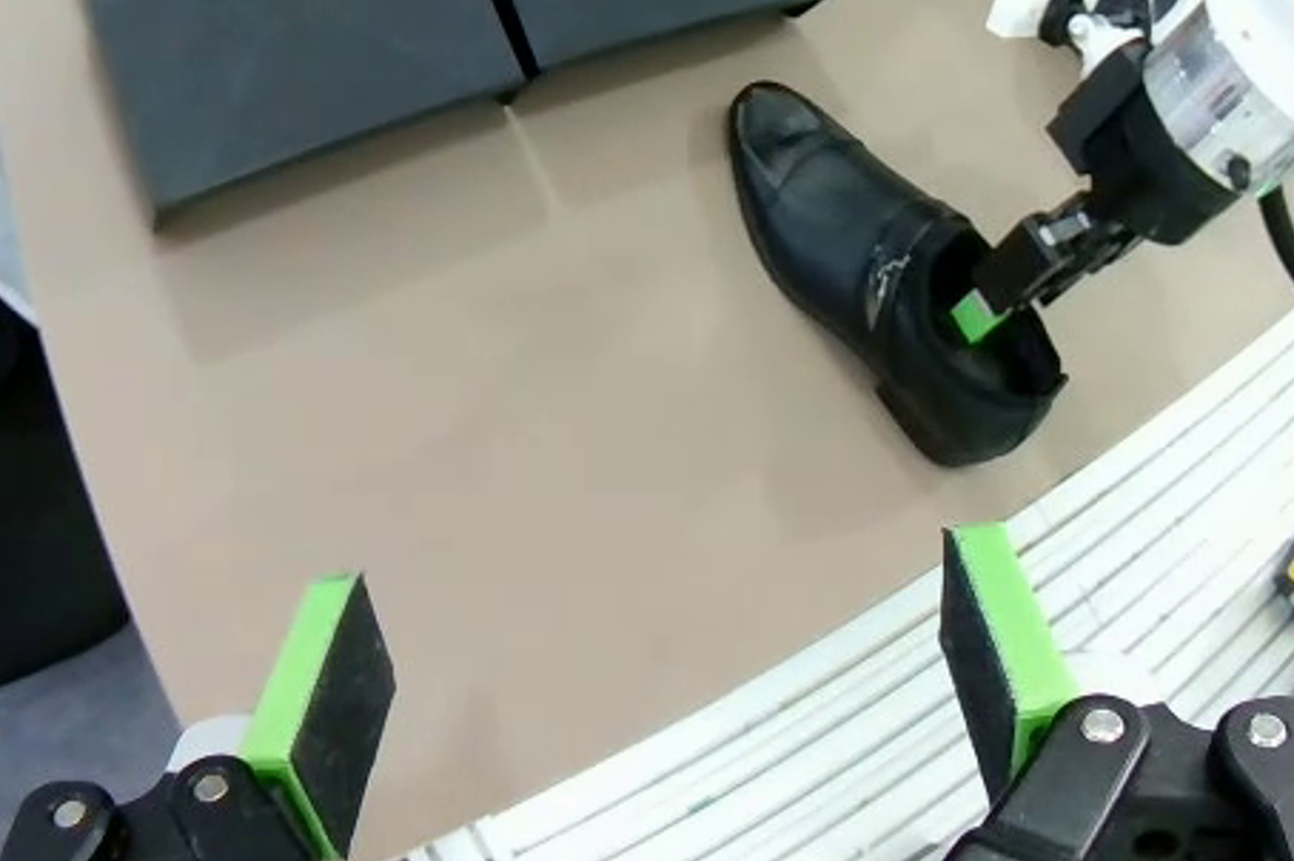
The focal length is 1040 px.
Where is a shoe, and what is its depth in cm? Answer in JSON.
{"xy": [873, 258], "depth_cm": 56.8}
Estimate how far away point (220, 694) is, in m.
0.46
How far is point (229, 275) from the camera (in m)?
0.54
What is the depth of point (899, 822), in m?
0.65
